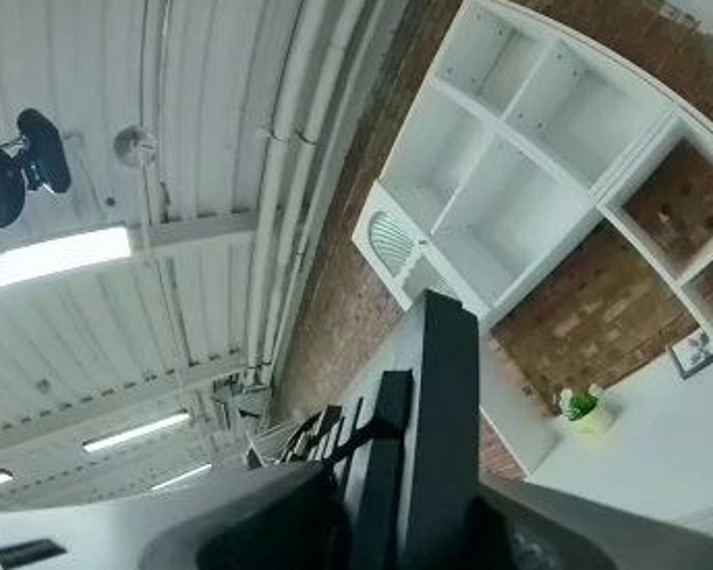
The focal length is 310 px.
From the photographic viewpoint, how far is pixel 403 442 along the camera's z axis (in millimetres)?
91

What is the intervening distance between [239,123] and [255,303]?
132.2cm

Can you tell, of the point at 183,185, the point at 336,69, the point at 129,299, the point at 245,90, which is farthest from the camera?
the point at 129,299

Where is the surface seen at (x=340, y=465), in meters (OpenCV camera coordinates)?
(-0.007, 0.065, 0.103)

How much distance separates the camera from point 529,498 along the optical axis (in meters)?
0.07

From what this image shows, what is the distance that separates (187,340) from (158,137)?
6.999 feet

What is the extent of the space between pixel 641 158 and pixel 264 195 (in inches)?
67.85

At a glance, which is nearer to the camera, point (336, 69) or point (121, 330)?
point (336, 69)

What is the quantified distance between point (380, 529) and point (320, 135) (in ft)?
6.14

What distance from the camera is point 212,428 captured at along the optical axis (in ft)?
13.84

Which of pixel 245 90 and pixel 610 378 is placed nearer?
pixel 610 378

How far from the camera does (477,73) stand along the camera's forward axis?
3.063 feet

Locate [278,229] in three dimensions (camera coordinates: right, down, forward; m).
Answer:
(-0.555, -0.401, 2.220)

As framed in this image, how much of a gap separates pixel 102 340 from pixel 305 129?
2.48 meters

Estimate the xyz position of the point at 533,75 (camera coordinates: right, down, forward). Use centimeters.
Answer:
(42.9, -53.8, 64.2)

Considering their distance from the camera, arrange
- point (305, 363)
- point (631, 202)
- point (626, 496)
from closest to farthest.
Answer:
1. point (626, 496)
2. point (631, 202)
3. point (305, 363)

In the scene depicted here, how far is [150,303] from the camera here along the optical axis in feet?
7.90

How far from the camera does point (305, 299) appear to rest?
8.974ft

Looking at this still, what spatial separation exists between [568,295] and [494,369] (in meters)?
0.40

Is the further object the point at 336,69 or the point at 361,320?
the point at 361,320

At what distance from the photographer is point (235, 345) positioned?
11.613 feet

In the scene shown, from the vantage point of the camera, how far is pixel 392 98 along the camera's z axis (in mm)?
1454

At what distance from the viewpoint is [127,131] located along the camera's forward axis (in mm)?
1141
